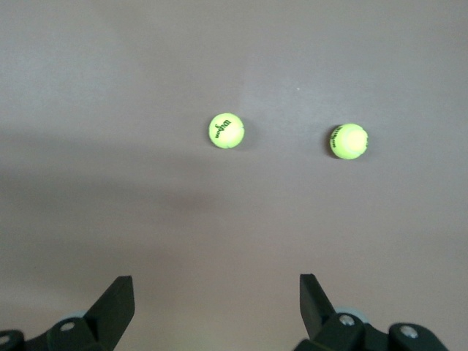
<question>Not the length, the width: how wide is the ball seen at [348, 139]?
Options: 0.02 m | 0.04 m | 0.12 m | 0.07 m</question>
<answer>0.07 m</answer>
